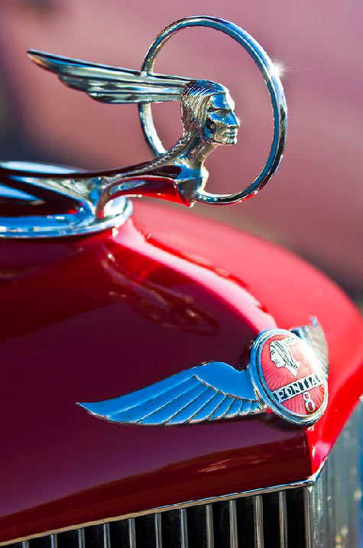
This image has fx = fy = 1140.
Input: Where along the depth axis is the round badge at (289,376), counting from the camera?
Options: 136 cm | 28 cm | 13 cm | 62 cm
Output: 62 cm
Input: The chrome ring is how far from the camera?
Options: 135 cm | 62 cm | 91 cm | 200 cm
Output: 62 cm
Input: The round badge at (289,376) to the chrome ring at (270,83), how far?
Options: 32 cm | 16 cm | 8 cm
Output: 16 cm
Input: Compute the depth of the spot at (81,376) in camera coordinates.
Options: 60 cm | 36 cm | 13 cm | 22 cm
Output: 60 cm
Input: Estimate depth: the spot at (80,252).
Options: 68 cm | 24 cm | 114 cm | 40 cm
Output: 68 cm
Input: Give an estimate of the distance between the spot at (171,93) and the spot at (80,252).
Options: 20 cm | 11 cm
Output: 11 cm
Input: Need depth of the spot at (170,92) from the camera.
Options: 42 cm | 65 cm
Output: 65 cm
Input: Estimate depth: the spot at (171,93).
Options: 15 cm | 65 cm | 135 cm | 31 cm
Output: 65 cm
